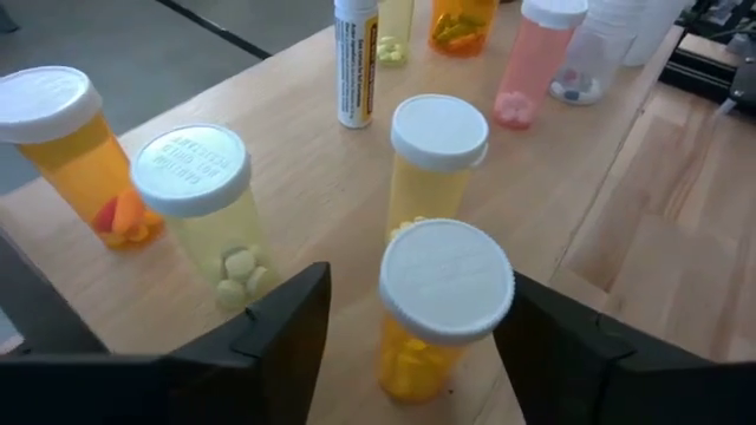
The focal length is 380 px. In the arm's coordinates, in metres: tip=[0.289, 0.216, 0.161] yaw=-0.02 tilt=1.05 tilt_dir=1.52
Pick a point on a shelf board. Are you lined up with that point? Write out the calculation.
Shelf board: pixel (295, 177)
Spot straight below the gripper: (415, 282)
Offset right in the image ≈ -0.047 m
Offset up in the image ≈ 0.071 m
Image right, in the arm's axes = (cos(yaw), sin(yaw)) = (cos(-0.02), sin(-0.02)) = (1.000, -0.020)
Image up, in the arm's axes = (-sin(yaw), cos(yaw)) = (0.020, 1.000)
Move = offset right × image right + offset up × image up = -0.047 × (1.000, -0.020) + 0.071 × (0.020, 1.000) = (-0.046, 0.072) m
Target = tip + move = (0.289, 0.216) + (-0.046, 0.072) = (0.243, 0.288) m
Distance to move = √((-0.046)² + 0.072²) = 0.085 m
Lined up (within 0.02 m)? 0.085 ≥ 0.02, so no
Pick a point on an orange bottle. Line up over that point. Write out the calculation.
Orange bottle: pixel (71, 154)
Spot straight below the gripper: (415, 282)
Offset right in the image ≈ -0.103 m
Offset up in the image ≈ 0.030 m
Image right, in the arm's axes = (cos(yaw), sin(yaw)) = (cos(-0.02), sin(-0.02)) = (1.000, -0.020)
Image up, in the arm's axes = (-sin(yaw), cos(yaw)) = (0.020, 1.000)
Move = offset right × image right + offset up × image up = -0.103 × (1.000, -0.020) + 0.030 × (0.020, 1.000) = (-0.102, 0.032) m
Target = tip + move = (0.289, 0.216) + (-0.102, 0.032) = (0.187, 0.248) m
Distance to move = √((-0.102)² + 0.032²) = 0.107 m
Lined up to begin with (within 0.02 m)? 0.107 ≥ 0.02, so no
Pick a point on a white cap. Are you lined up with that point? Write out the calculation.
White cap: pixel (443, 289)
Spot straight below the gripper: (415, 282)
Offset right in the image ≈ 0.000 m
Offset up in the image ≈ -0.019 m
Image right, in the arm's axes = (cos(yaw), sin(yaw)) = (cos(-0.02), sin(-0.02)) = (1.000, -0.020)
Image up, in the arm's axes = (-sin(yaw), cos(yaw)) = (0.020, 1.000)
Move = offset right × image right + offset up × image up = 0.000 × (1.000, -0.020) + (-0.019) × (0.020, 1.000) = (0.000, -0.019) m
Target = tip + move = (0.289, 0.216) + (0.000, -0.019) = (0.289, 0.197) m
Distance to move = √(0.000² + (-0.019)²) = 0.019 m
Lined up (within 0.02 m)? 0.019 < 0.02, so yes
